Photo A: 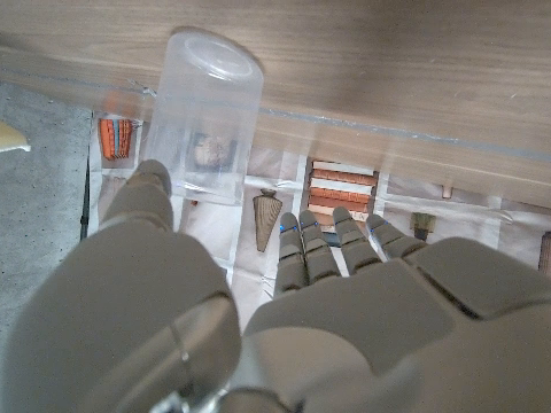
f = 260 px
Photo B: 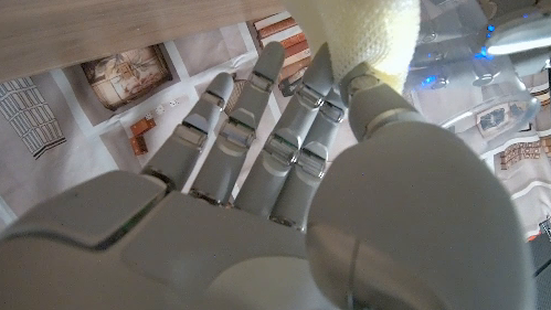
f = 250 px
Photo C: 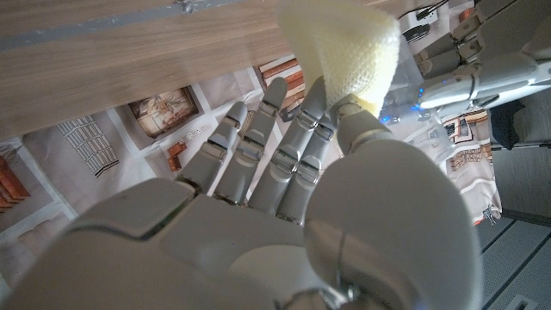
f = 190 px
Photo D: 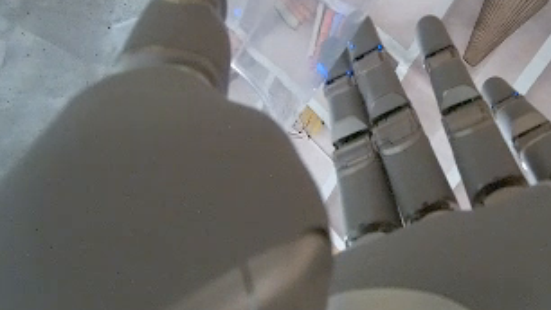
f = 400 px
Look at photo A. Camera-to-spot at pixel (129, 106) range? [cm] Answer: The spot at pixel (129, 106) sits about 53.9 cm away.
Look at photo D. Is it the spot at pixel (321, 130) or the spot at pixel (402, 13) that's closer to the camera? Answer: That's the spot at pixel (402, 13).
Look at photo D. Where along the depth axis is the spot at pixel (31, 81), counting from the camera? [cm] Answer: The camera is 105.2 cm from the spot at pixel (31, 81).
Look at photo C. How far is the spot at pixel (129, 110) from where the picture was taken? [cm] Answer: Depth: 44.3 cm.
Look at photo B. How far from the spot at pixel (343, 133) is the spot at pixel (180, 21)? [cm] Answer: Estimated: 40.9 cm.
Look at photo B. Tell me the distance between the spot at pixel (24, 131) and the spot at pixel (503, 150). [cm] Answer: About 113.8 cm.
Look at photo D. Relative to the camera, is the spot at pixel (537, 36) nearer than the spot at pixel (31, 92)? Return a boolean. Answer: True
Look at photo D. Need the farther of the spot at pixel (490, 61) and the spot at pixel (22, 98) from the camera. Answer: The spot at pixel (22, 98) sits farther back.
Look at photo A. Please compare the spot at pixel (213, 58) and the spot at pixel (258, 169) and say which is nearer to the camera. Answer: the spot at pixel (213, 58)
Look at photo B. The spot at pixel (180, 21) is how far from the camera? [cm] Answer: Estimated at 39.6 cm.
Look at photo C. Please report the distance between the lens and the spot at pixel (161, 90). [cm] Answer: The camera is 43.1 cm from the spot at pixel (161, 90).
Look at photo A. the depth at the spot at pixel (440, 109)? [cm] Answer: About 17.4 cm.
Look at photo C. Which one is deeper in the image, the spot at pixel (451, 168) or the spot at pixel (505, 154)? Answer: Farther: the spot at pixel (505, 154)
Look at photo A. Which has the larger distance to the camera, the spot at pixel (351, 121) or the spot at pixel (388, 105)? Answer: The spot at pixel (351, 121) is farther.
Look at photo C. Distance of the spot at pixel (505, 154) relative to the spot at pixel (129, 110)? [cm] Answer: It's about 228.4 cm.
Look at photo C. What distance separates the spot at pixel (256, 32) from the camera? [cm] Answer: 35.7 cm.
